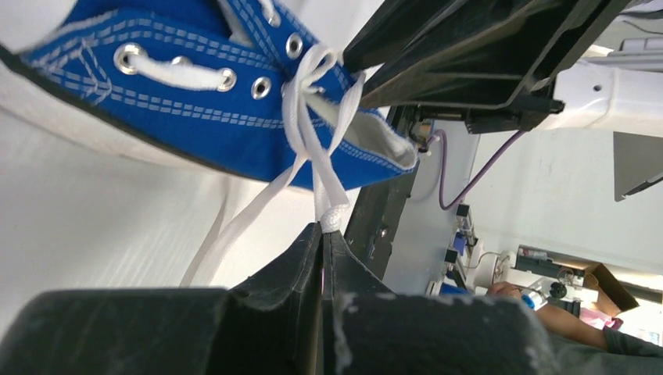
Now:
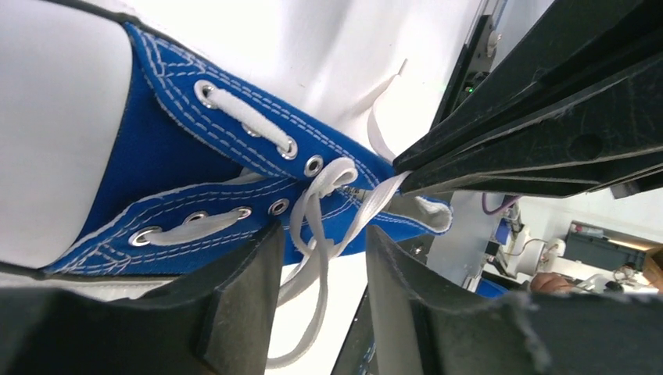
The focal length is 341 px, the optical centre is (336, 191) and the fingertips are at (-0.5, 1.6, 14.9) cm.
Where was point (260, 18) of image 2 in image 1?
out of view
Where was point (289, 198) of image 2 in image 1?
[271, 79]
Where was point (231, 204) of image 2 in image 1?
[217, 62]
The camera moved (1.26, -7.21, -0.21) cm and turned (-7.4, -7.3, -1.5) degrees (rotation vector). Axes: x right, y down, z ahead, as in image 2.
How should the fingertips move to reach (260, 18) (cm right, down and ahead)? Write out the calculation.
In image 1: out of view, so can't triangulate
Depth ≈ 16.3 cm
Right of the camera = (x − centre x) × depth / focal length = (260 − 336) × 16.3 / 341 = -3.6 cm
Down from the camera = (y − centre y) × depth / focal length = (18 − 191) × 16.3 / 341 = -8.3 cm
From the fingertips = (right, down, depth) − fingertips = (-3.6, -8.3, 16.3) − (-0.5, 1.6, 14.9) = (-3.1, -9.9, 1.4) cm
Between the fingers? no
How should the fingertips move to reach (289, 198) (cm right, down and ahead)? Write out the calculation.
In image 1: (271, 79)
Lens distortion: small
Corrected for the turn = (271, 79) rotated by (7.4, 7.3, 1.5) degrees = (317, 29)
Parallax in y = 29 − 198 = -169 px
Pixels from centre = 29 − 191 = -162 px
Depth = (focal length × move down − pixels from centre × move ahead) / parallax = (341 × (-7.21) − (-162) × (-0.21)) / (-169) = (-2458.61 − 34.02) / (-169) = -2492.63 / (-169) = 14.7 cm
Right of the camera = (x − centre x) × depth / focal length = (289 − 336) × 14.7 / 341 = -2.0 cm
Down from the camera = (y − centre y) × depth / focal length = (198 − 191) × 14.7 / 341 = 0.3 cm
From the fingertips = (right, down, depth) − fingertips = (-2.0, 0.3, 14.7) − (-0.5, 1.6, 14.9) = (-1.5, -1.3, -0.2) cm
Between the fingers? maybe
